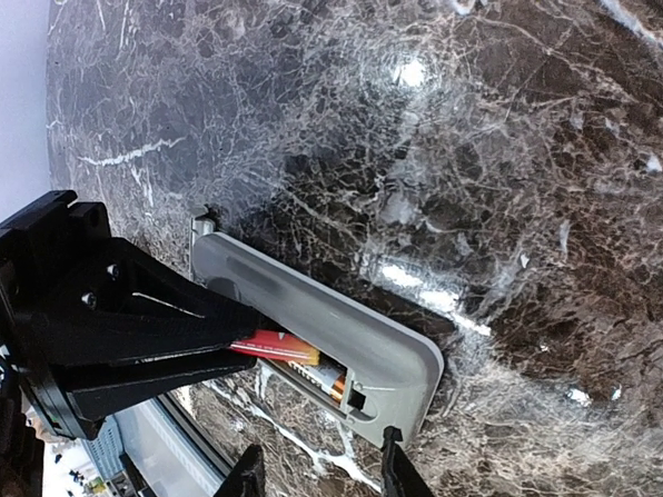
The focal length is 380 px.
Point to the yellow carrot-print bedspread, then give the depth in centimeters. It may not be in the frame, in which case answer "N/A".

N/A

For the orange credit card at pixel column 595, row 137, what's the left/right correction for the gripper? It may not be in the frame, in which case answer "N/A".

N/A

